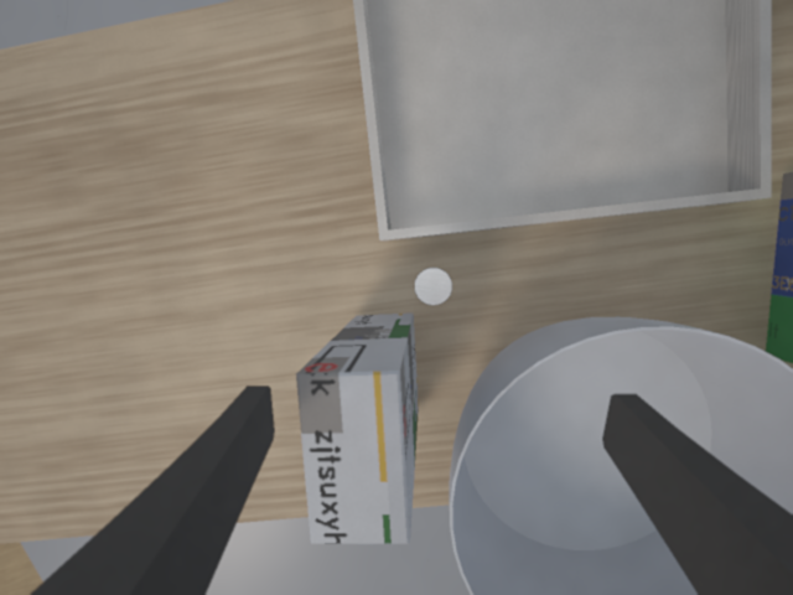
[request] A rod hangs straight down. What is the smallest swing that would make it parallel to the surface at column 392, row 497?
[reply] 90°
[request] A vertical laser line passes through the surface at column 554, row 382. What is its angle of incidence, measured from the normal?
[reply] 0°
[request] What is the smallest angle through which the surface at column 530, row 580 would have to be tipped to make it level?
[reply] 80°
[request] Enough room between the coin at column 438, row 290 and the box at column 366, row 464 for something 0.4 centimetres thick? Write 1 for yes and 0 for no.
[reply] 1
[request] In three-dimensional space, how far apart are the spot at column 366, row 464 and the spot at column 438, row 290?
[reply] 10.8 centimetres
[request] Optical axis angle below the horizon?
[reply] 82°
